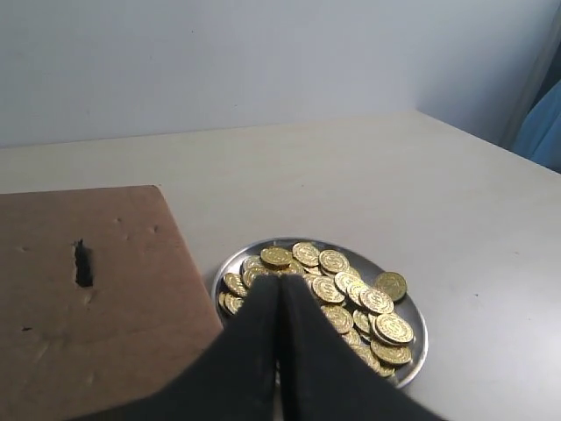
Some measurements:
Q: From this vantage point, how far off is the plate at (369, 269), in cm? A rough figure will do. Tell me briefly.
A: The plate at (369, 269) is at a depth of 48 cm.
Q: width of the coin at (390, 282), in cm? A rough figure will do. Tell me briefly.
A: From the image, the width of the coin at (390, 282) is estimated at 3 cm.
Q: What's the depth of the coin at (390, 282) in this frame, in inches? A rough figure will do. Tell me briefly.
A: The depth of the coin at (390, 282) is 18 in.
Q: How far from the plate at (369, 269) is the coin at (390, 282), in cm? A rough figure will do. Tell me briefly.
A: The real-world distance between the coin at (390, 282) and the plate at (369, 269) is approximately 3 cm.
